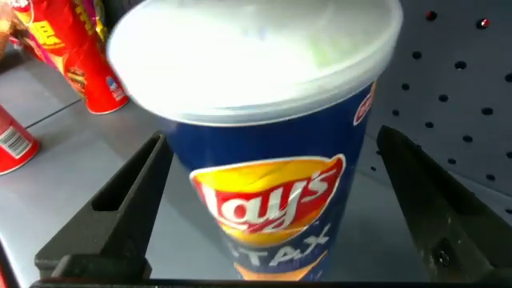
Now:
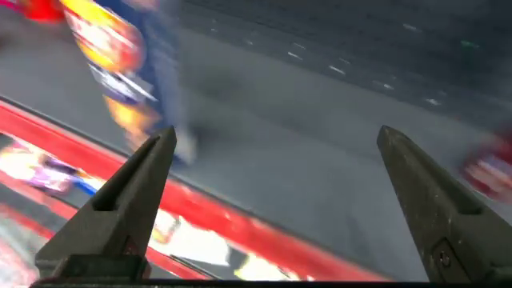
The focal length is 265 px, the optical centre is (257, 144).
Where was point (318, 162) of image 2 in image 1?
out of view
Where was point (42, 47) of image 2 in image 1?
[82, 157]
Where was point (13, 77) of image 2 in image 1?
[27, 214]
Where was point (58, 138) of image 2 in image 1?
out of view
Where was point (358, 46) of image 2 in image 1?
out of view
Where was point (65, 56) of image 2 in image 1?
[99, 174]
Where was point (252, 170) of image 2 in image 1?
out of view
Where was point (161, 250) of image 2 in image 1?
out of view
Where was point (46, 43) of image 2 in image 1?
[90, 149]
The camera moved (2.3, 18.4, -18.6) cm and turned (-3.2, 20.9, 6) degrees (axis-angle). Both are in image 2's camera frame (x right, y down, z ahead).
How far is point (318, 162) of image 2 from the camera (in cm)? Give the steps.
In image 1: out of view, so can't triangulate
Depth by eye ≈ 33.2 cm
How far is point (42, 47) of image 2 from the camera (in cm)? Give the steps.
In image 1: (82, 157)
Lens distortion: small
Corrected for the turn = (82, 157) rotated by (3.2, -20.9, -6) degrees = (-108, 177)
Parallax in x = -108 - 42 = -150 px
Pixels from centre = -108 - 257 = -365 px
Depth = (focal length · move right - pixels from centre · move ahead) / parallax = (265 · 2.3 - (-365) · (-18.6)) / (-150) = (609.5 - 6789) / (-150) = -6179.5 / (-150) = 41.2 cm
